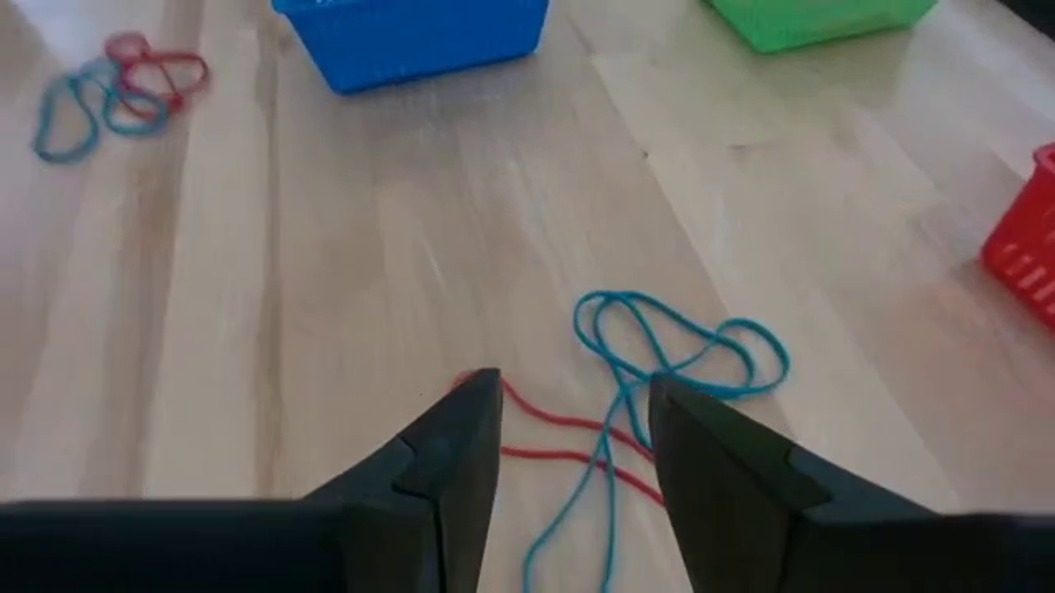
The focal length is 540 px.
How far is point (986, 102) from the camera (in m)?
0.312
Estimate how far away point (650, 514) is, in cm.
18.5
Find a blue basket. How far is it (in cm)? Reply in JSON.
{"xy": [379, 42], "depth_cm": 28.4}
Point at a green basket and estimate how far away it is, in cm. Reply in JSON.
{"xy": [782, 25], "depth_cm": 31.4}
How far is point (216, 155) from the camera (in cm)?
27.9
